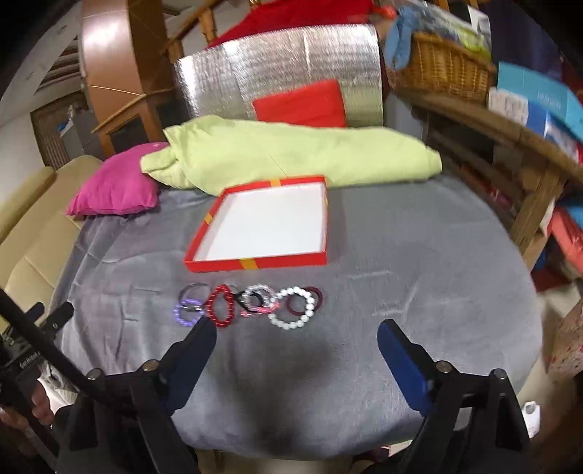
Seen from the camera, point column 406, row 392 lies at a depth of 7 cm.
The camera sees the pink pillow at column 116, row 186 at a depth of 55 cm.
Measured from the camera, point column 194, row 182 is 55 cm away.
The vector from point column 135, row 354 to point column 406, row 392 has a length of 40 cm.
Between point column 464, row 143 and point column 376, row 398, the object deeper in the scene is point column 464, row 143.
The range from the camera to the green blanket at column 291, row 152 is 52 cm.
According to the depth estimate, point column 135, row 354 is 29 cm from the camera.
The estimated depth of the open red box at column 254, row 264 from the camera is 37 cm.
